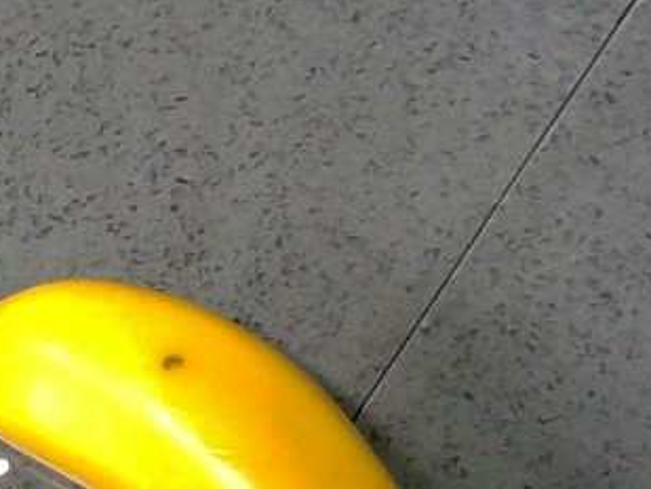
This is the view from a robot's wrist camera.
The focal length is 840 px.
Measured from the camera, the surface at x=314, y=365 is 7 inches away.
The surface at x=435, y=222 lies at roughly 8 inches from the camera.
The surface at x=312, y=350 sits 7 inches from the camera.
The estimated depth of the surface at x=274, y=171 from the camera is 8 inches.
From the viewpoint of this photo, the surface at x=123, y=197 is 7 inches away.
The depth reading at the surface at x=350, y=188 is 8 inches.
